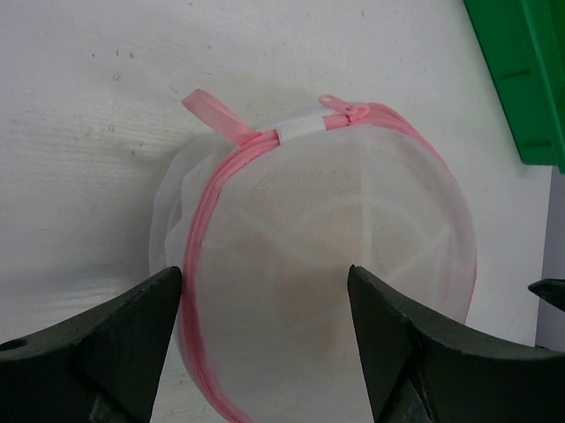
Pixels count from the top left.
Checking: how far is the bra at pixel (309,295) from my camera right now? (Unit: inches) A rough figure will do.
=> ~6 inches
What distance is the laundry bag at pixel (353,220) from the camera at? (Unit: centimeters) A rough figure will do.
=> ~15 centimeters
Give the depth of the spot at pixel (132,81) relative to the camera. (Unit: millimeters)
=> ~205 millimeters
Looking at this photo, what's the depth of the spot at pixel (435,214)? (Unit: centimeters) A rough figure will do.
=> ~17 centimeters
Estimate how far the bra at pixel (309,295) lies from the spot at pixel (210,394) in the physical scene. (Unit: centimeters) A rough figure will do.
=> ~6 centimeters
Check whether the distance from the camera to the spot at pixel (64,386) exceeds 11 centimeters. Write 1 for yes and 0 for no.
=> 0
